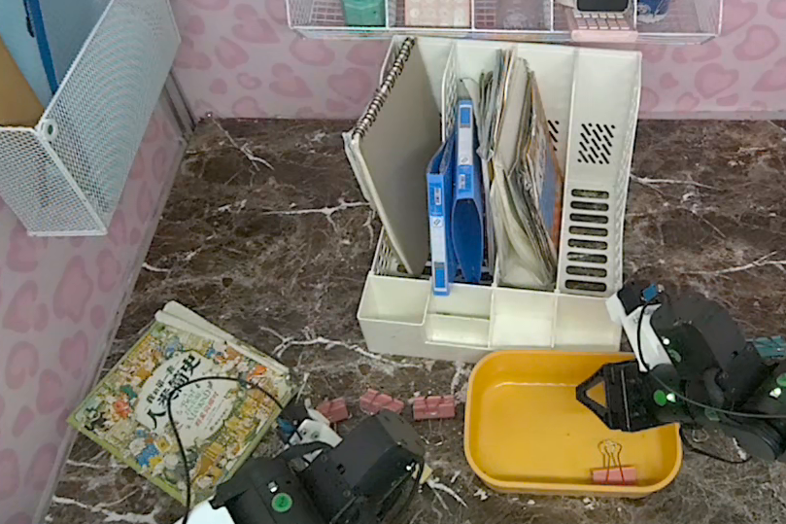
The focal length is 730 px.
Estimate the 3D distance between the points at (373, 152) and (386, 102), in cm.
6.9
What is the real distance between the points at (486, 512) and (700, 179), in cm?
59.8
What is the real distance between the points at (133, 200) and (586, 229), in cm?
70.3
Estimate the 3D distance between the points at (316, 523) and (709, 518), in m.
0.48
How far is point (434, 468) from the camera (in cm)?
86.8
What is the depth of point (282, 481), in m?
0.58
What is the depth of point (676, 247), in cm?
107.0
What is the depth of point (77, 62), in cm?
75.0
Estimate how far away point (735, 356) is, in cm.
64.1
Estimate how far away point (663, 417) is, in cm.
71.5
